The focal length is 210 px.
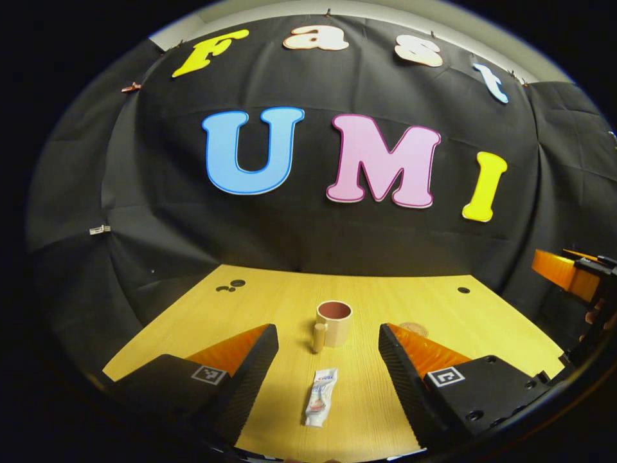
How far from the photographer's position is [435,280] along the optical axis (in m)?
0.680

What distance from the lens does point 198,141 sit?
21.89 inches

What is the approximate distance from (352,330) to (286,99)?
2.511ft

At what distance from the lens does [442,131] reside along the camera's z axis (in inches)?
19.29

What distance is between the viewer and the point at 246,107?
0.519 meters

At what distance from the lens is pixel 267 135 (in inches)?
21.65

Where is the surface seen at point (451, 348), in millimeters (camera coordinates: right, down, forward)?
(341, 327, 334)

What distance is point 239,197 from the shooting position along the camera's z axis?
634 mm

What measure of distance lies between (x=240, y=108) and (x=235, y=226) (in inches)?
17.53

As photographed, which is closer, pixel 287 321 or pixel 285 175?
pixel 287 321

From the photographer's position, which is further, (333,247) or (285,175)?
(333,247)

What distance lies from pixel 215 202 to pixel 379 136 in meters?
0.574

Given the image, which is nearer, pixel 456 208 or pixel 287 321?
pixel 287 321

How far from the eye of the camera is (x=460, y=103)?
1.437 ft

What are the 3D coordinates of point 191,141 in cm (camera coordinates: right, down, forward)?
(-40.4, -34.3, 55.5)

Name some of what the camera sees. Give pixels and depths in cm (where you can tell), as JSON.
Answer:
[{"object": "cup", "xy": [333, 322], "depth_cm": 37.9}, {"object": "toothpaste", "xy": [321, 397]}]

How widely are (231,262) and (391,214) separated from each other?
616 millimetres

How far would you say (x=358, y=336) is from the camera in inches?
16.80
